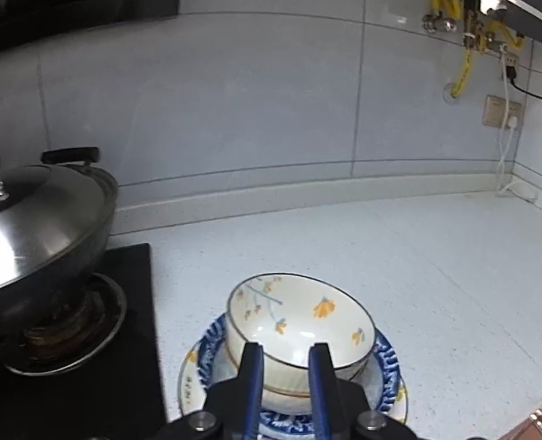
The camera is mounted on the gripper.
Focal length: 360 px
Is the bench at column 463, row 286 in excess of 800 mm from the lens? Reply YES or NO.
NO

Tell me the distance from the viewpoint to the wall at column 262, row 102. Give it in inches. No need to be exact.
Close to 24 in.

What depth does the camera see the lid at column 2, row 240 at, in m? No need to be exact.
It's about 0.25 m away.

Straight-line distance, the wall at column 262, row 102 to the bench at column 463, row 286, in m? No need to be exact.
0.45 m

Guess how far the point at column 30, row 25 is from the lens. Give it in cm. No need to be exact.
The camera is 37 cm from the point at column 30, row 25.

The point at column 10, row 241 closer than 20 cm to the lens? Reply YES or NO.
NO

